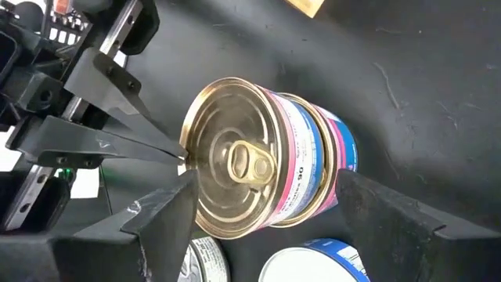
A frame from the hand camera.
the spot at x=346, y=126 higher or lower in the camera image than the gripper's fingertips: higher
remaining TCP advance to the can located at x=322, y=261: 2 cm
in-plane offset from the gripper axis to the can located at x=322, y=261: right by 3 cm and down by 6 cm
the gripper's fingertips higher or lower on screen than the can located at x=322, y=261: higher
